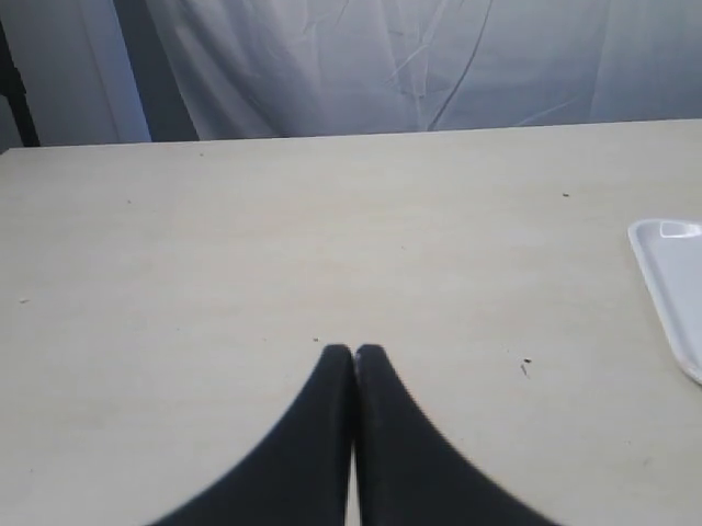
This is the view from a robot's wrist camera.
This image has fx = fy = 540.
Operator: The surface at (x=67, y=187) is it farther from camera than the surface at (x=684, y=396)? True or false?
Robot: True.
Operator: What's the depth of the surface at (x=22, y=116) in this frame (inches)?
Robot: 28.8 inches, roughly.
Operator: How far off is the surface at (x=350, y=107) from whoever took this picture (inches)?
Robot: 32.6 inches.
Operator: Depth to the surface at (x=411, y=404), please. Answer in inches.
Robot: Around 3.6 inches.
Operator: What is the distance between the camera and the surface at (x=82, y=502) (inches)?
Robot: About 10.9 inches from the camera.
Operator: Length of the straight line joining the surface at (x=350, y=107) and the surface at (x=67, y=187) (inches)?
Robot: About 16.5 inches.
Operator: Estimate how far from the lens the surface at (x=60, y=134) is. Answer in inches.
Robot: It's 33.8 inches away.
